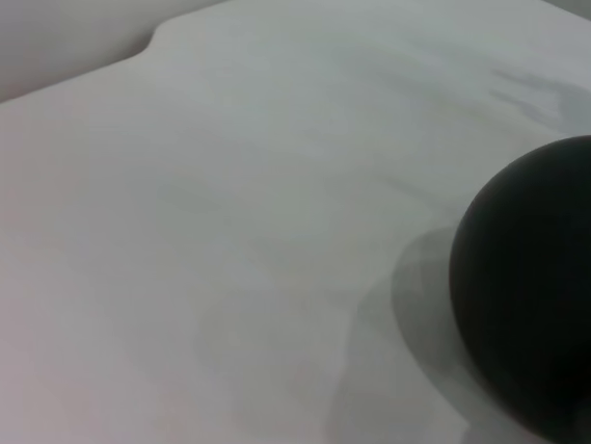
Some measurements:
Q1. What margin of depth does the point at (544, 42) have over the point at (425, 89), in inches?
A1. 4.7in.

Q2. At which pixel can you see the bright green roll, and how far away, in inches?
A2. Not in view.

Q3. Who is nearer to the camera, the point at (427, 428) or the point at (304, 127)?
A3. The point at (427, 428).

Q4. Do you have the pale tabletop in sight?
A4. Yes.

